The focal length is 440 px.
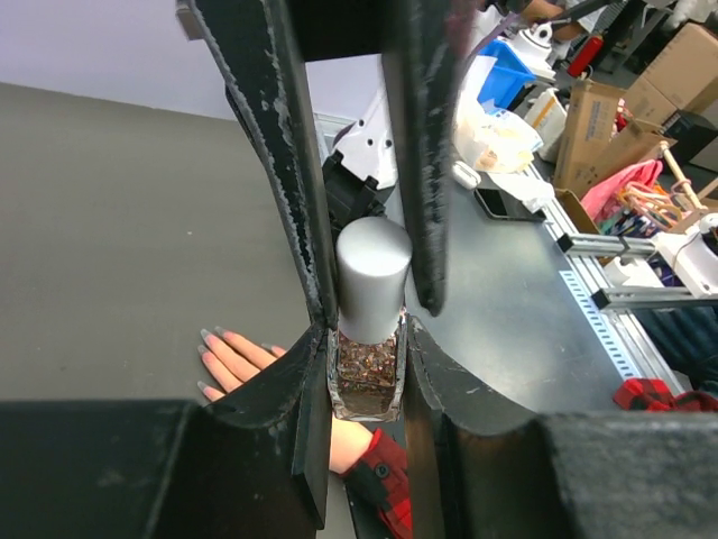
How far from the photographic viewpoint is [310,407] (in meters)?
0.086

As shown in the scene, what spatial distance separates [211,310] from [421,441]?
43.1 centimetres

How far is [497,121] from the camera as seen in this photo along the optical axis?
910 mm

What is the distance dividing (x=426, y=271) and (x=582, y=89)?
304.8 centimetres

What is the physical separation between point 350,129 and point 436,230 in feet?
1.295

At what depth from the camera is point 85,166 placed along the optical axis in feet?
1.736

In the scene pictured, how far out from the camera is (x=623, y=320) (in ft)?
2.463

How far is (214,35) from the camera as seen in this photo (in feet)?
0.235

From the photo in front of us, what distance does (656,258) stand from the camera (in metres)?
0.922

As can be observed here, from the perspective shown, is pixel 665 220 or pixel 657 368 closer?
pixel 657 368

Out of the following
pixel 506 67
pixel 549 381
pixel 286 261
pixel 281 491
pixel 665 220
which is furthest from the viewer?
pixel 665 220

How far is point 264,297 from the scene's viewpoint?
511 millimetres

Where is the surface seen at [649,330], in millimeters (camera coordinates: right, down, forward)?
(556, 118, 848)

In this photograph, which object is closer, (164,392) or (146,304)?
(164,392)

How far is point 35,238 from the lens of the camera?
0.449 metres

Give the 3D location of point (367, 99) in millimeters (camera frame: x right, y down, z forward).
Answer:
(5, -309, 791)

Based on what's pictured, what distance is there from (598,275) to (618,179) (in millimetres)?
1836
